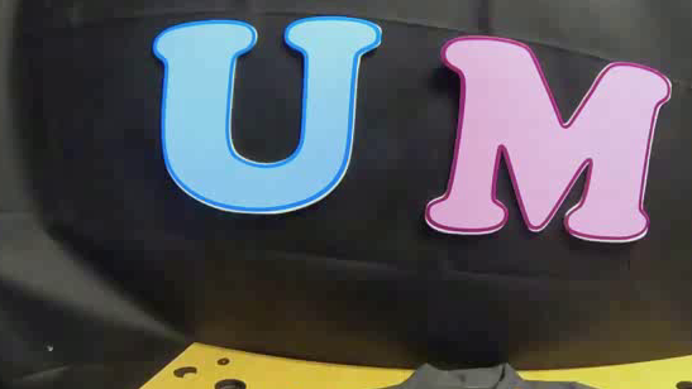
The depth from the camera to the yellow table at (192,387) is 0.580 m.
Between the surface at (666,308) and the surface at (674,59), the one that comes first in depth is the surface at (674,59).
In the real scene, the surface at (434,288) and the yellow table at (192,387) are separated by 0.449 m, point to point.
